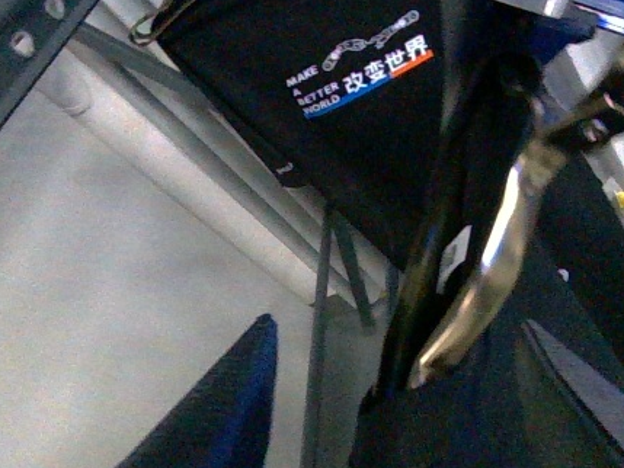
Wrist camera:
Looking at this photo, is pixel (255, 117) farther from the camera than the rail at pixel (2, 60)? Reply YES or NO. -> YES
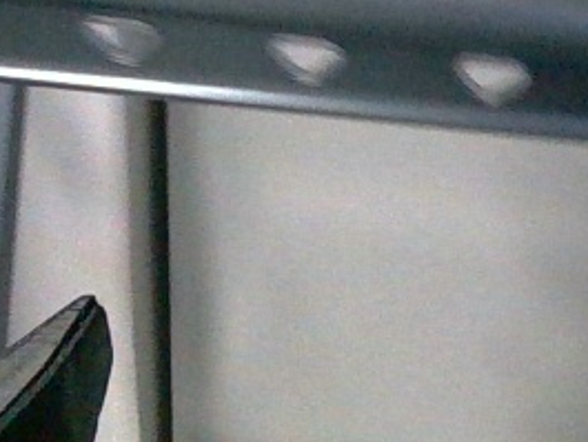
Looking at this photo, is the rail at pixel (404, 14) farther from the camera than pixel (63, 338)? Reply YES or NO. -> YES
